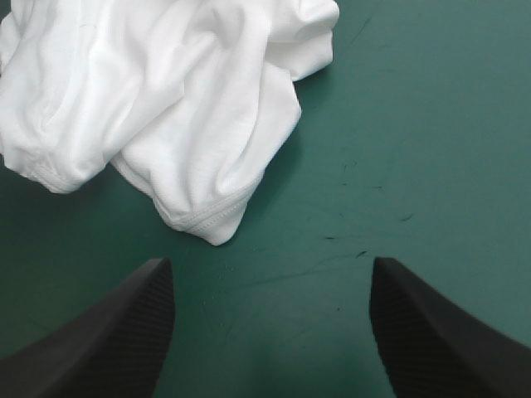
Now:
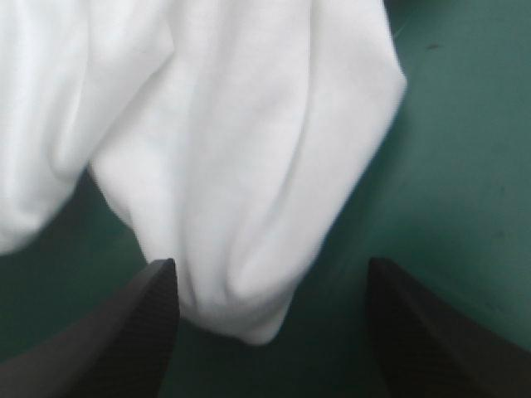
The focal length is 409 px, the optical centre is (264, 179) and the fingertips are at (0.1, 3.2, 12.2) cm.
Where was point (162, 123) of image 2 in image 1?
[172, 130]
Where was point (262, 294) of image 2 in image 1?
[233, 194]
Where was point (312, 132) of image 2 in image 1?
[258, 128]
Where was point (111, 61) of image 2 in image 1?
[155, 91]
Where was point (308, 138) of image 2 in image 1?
[256, 131]
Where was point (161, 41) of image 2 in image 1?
[181, 87]
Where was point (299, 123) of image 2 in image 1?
[253, 124]
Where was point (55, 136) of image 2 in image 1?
[108, 129]
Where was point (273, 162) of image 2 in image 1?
[240, 137]
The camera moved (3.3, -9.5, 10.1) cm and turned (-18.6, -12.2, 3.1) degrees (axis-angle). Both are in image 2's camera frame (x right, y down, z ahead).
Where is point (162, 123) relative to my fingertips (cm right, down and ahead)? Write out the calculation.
Same point in image 1: (172, 130)
Lens distortion: small
Without the rotation = (172, 130) rotated by (18.6, 12.2, -3.1) degrees = (250, -9)
Shift in y = -9 - 123 = -132 px
Pixels from centre = -9 - 179 = -188 px
Depth = (focal length * move down - pixels from centre * move ahead) / shift = (409 * (-9.5) - (-188) * 10.1) / (-132) = (-3885.5 - (-1898.8)) / (-132) = -1986.7 / (-132) = 15.1 cm
Right of the camera = (x - centre x) * depth / focal length = (162 - 264) * 15.1 / 409 = -3.8 cm
Down from the camera = (y - centre y) * depth / focal length = (123 - 179) * 15.1 / 409 = -2.1 cm
Offset = (right, down, depth) - fingertips = (-3.8, -2.1, 15.1) - (0.1, 3.2, 12.2) = (-3.9, -5.3, 2.9) cm
Would closing now pinch that exact spot? no
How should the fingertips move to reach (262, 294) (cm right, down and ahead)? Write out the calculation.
Same point in image 1: (233, 194)
Lens distortion: small
Without the rotation = (233, 194) rotated by (18.6, 12.2, -3.1) degrees = (319, 56)
Shift in y = 56 - 294 = -238 px
Pixels from centre = 56 - 179 = -123 px
Depth = (focal length * move down - pixels from centre * move ahead) / shift = (409 * (-9.5) - (-123) * 10.1) / (-238) = (-3885.5 - (-1242.3)) / (-238) = -2643.2 / (-238) = 11.1 cm
Right of the camera = (x - centre x) * depth / focal length = (262 - 264) * 11.1 / 409 = -0.1 cm
Down from the camera = (y - centre y) * depth / focal length = (294 - 179) * 11.1 / 409 = 3.1 cm
Offset = (right, down, depth) - fingertips = (-0.1, 3.1, 11.1) - (0.1, 3.2, 12.2) = (-0.2, -0.1, -1.1) cm
Would closing now pinch that exact spot? yes
